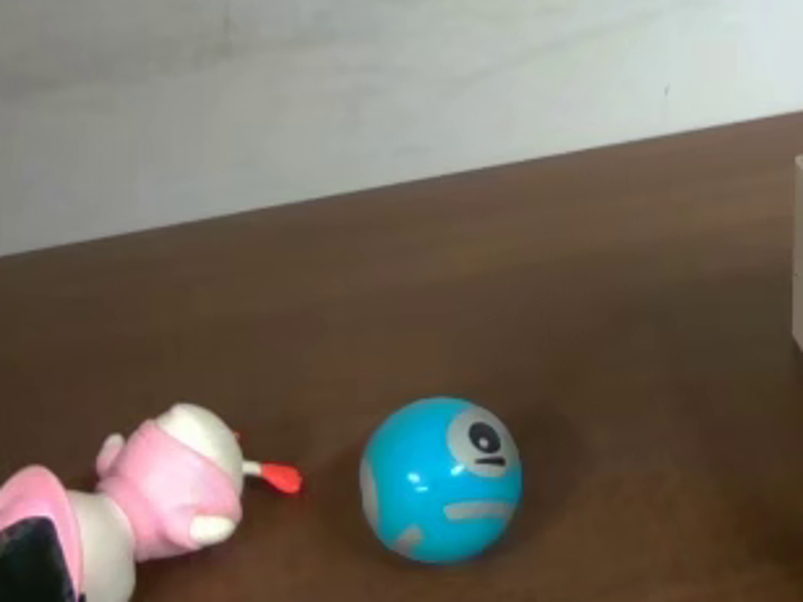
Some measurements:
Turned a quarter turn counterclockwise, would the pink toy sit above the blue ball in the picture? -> no
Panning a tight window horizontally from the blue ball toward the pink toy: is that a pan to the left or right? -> left
